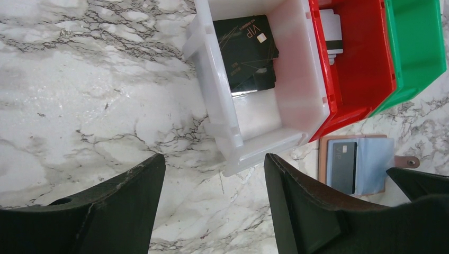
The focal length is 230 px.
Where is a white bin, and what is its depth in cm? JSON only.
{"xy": [270, 120], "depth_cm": 30.8}
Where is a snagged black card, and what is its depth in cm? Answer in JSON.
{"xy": [250, 51], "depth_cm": 26.3}
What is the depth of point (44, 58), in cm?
21.1
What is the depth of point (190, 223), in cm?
27.4
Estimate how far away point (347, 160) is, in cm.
36.4
